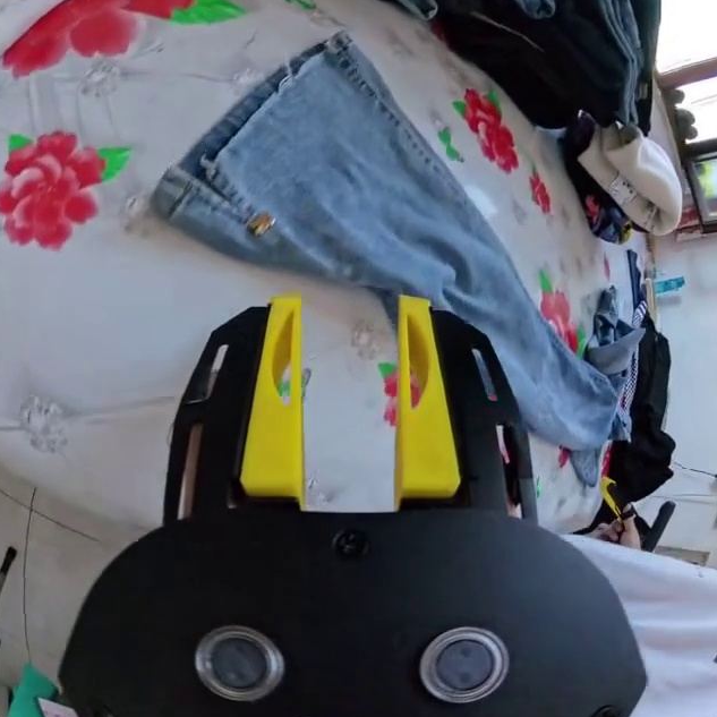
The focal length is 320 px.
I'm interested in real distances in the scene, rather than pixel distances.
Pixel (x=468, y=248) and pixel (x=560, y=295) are 32.2 cm apart.
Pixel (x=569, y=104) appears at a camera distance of 40.4 cm.
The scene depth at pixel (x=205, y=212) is 17.9 cm.
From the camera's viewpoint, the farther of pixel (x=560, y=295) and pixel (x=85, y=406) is pixel (x=560, y=295).
